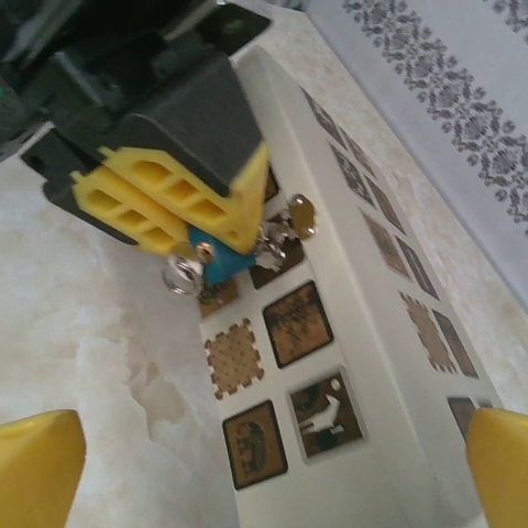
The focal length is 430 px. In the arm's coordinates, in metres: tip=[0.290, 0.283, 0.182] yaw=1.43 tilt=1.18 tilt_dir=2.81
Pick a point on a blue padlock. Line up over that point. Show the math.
Blue padlock: at (221, 260)
Spot straight below the gripper: below the picture
Offset right in the picture ~ -0.006 m
Offset up in the picture ~ 0.072 m
Picture right, in the arm's axes = (cos(yaw), sin(yaw)) = (cos(1.43), sin(1.43)) = (0.140, 0.990)
Picture up, in the arm's axes = (-sin(yaw), cos(yaw)) = (-0.990, 0.140)
Move = offset right * picture right + offset up * picture up = -0.006 * (0.140, 0.990) + 0.072 * (-0.990, 0.140) = (-0.072, 0.004) m
New position = tip + move = (0.290, 0.283) + (-0.072, 0.004) = (0.218, 0.287) m
Length of the move = sqrt((-0.072)**2 + 0.004**2) = 0.072 m
Lined up before the move (within 0.02 m)? 0.072 >= 0.02, so no
